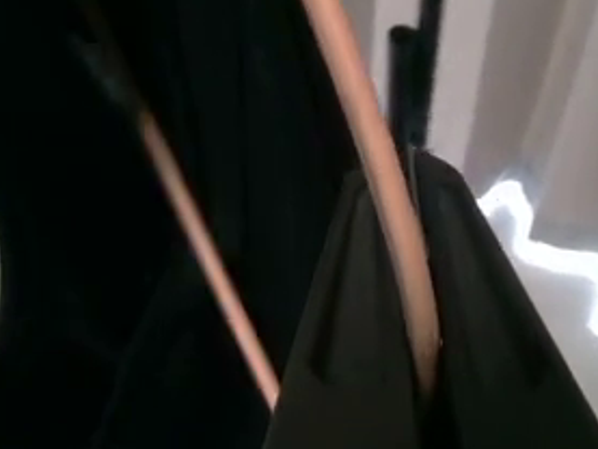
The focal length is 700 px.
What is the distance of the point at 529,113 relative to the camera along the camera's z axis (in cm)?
114.5

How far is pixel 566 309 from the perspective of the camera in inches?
48.44

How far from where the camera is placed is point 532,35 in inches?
40.44

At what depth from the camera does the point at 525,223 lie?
126.1cm

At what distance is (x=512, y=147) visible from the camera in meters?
1.219

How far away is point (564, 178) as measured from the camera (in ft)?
3.715

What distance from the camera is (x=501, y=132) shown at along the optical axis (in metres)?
1.187

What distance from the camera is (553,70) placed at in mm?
1049

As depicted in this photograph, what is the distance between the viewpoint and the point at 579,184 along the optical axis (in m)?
1.124
